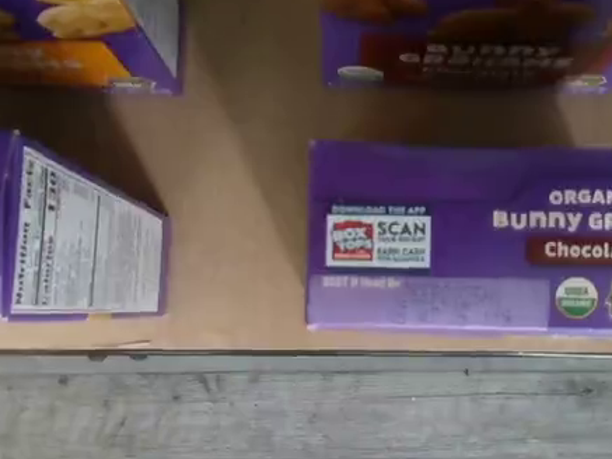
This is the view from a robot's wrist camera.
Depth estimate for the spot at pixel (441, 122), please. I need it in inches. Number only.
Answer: 15.9
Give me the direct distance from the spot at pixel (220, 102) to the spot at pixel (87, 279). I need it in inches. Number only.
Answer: 6.4
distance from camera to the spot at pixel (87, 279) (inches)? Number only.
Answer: 10.5
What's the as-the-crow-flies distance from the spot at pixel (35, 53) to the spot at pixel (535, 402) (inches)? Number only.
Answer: 12.1
